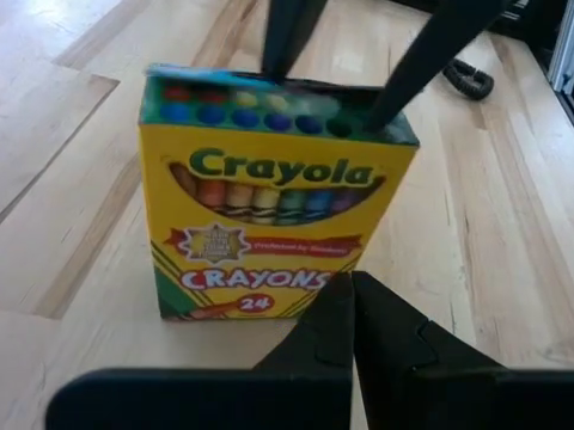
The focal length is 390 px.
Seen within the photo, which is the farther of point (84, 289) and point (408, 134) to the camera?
point (84, 289)

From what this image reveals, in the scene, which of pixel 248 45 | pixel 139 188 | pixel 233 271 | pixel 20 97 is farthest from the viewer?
pixel 248 45

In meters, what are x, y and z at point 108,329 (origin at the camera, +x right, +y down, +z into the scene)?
(-0.069, 0.044, 0.154)

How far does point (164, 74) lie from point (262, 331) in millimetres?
109

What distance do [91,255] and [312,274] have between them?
0.099 meters

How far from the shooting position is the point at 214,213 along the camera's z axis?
0.366ft

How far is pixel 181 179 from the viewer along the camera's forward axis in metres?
0.101

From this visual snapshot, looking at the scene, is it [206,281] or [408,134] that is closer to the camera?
[408,134]

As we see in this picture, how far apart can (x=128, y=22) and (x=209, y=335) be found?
0.834 ft

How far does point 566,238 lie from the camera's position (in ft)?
0.768

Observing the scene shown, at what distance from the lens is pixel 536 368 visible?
17.8 centimetres

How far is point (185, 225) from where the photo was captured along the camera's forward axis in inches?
4.50

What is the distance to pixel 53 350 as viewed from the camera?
5.75 inches

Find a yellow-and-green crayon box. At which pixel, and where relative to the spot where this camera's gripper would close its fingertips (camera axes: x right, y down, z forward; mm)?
(272,209), offset (-23, -22, 4)

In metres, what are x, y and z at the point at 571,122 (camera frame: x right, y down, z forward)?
(0.262, -0.086, 0.337)

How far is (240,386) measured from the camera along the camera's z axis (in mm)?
35

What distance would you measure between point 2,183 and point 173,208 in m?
0.129

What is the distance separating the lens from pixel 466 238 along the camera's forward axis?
218 millimetres
